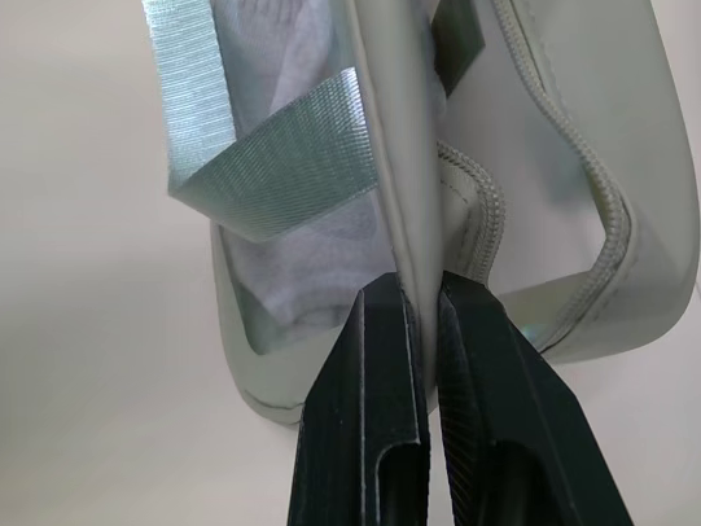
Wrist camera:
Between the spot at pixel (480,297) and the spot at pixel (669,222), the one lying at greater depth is the spot at pixel (669,222).
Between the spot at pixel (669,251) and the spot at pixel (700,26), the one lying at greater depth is the spot at pixel (700,26).
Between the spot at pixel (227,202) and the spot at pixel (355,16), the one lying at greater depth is the spot at pixel (227,202).
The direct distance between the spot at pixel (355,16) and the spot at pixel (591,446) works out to 6.9 centimetres.
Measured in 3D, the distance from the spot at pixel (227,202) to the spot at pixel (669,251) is 9.4 centimetres.
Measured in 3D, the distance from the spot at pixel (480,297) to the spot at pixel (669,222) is 4.9 centimetres.
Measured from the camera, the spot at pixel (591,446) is 6.0 centimetres away.
